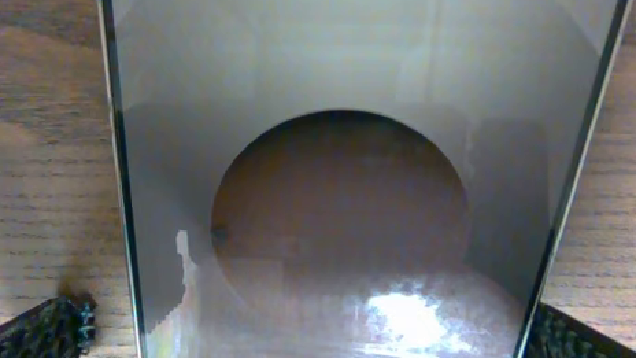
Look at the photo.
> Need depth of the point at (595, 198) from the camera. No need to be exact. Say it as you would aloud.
Nine centimetres.
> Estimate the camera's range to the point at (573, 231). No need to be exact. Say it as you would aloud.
Nine centimetres.
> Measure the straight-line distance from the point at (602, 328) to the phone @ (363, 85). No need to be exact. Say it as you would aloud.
Eight centimetres.
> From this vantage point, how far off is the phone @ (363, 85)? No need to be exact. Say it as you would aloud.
Seven centimetres.
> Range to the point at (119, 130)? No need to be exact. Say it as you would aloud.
Seven centimetres.
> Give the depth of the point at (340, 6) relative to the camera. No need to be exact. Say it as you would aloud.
Six centimetres.
